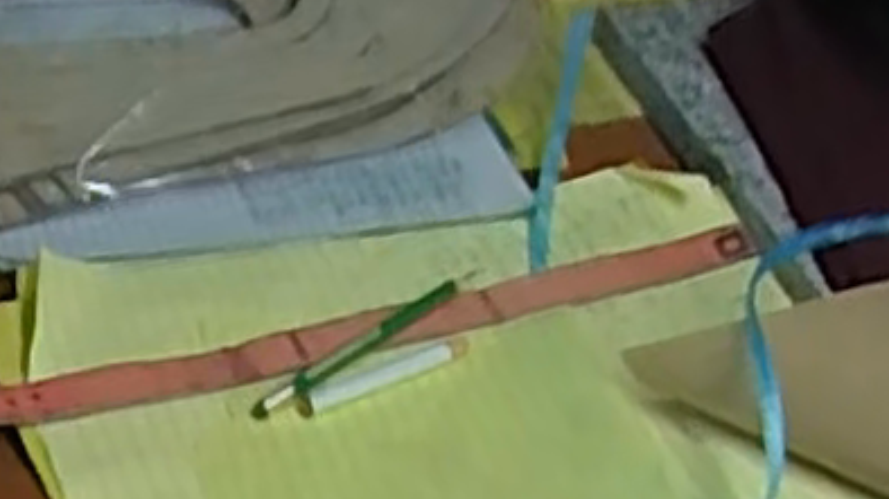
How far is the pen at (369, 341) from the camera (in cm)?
66.2
